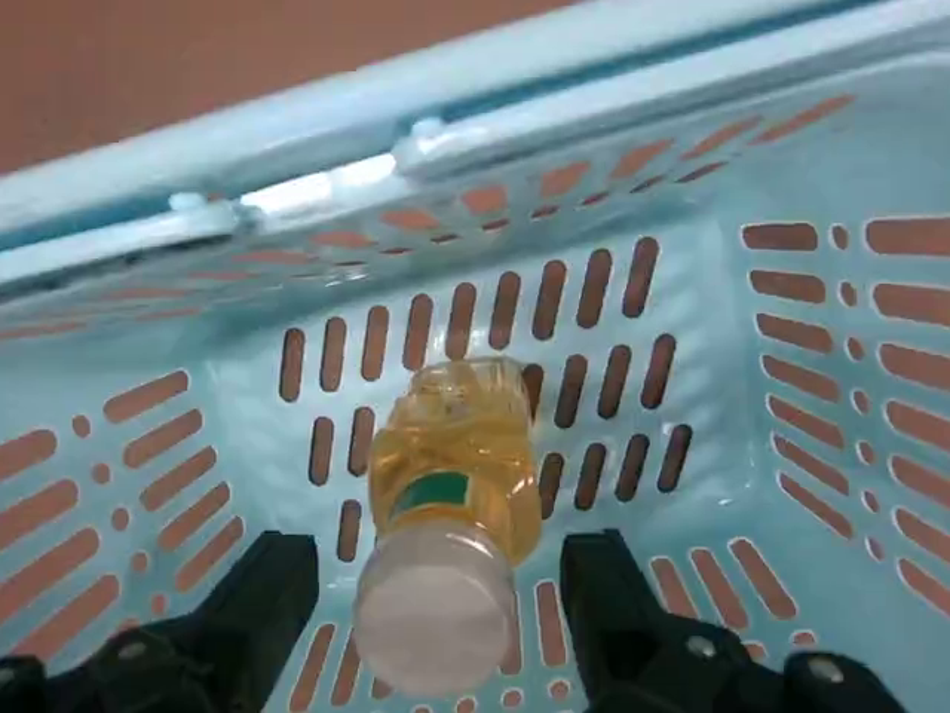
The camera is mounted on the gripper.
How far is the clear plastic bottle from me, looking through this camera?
Looking through the camera, the clear plastic bottle is about 16.2 cm away.

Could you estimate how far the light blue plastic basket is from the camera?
The light blue plastic basket lies at roughly 26.2 cm from the camera.

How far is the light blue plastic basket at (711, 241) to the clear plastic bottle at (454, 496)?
The light blue plastic basket at (711, 241) and the clear plastic bottle at (454, 496) sit about 17.8 cm from each other.

